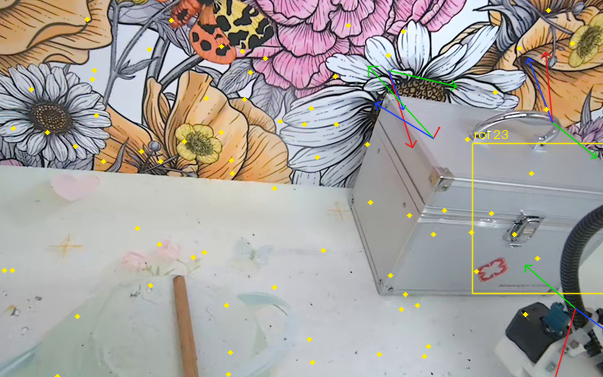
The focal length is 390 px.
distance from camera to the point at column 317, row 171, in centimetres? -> 58.3 centimeters.
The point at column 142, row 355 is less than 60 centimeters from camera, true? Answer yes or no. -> Yes.
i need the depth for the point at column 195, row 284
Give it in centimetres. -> 40.8 centimeters.
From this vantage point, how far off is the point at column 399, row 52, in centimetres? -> 49.6 centimeters.
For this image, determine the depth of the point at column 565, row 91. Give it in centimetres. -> 57.6 centimeters.
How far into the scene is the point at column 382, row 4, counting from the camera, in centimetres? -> 45.9 centimeters.
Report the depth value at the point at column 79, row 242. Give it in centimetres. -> 41.7 centimeters.
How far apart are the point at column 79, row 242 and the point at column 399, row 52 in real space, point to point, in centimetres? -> 42.4 centimeters.
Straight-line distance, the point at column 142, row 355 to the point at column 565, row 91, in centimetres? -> 64.0 centimeters.
